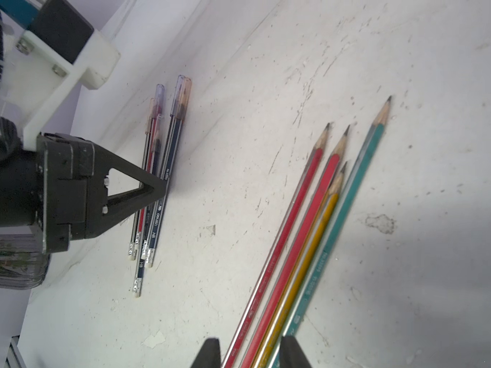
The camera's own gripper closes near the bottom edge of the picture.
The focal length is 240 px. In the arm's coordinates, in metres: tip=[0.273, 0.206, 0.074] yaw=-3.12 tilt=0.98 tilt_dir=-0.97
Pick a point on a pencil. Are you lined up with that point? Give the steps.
Pencil: pixel (317, 152)
Spot straight below the gripper: (315, 333)
Offset right in the image: about 0.014 m
Offset up in the image: about 0.101 m
Image right, in the arm's axes = (cos(yaw), sin(yaw)) = (cos(-3.12), sin(-3.12)) = (-1.000, -0.022)
Image up, in the arm's axes = (-sin(yaw), cos(yaw)) = (0.022, -1.000)
Move = offset right * image right + offset up * image up = 0.014 * (-1.000, -0.022) + 0.101 * (0.022, -1.000) = (-0.012, -0.101) m
New position = tip + move = (0.273, 0.206) + (-0.012, -0.101) = (0.261, 0.105) m
Length of the move = sqrt((-0.012)^2 + (-0.101)^2) = 0.102 m
Lined up (within 0.02 m)? 0.102 >= 0.02, so no
